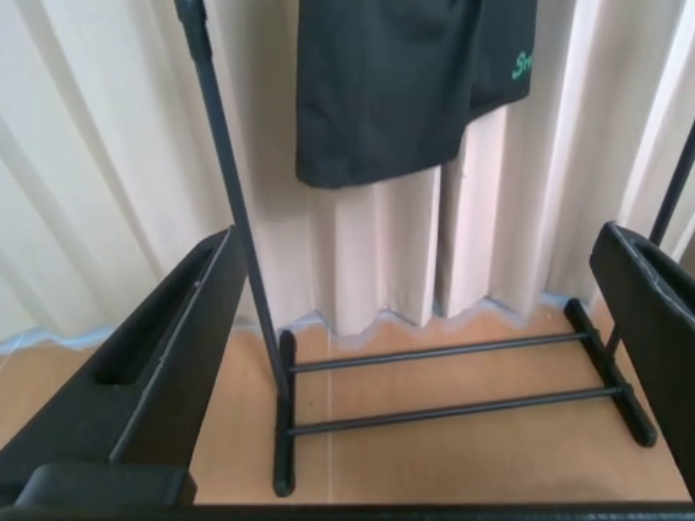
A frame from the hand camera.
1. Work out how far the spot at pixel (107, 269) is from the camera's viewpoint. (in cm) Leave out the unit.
112.7
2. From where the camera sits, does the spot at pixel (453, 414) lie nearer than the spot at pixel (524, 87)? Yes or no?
no
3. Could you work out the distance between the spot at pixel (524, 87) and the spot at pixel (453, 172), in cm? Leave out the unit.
21.8
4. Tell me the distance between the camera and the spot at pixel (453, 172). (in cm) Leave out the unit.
93.5
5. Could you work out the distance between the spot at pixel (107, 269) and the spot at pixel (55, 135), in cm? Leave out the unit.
33.2
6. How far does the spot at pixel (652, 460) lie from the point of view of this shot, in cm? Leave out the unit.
89.9
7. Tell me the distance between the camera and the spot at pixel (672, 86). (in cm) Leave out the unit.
82.6
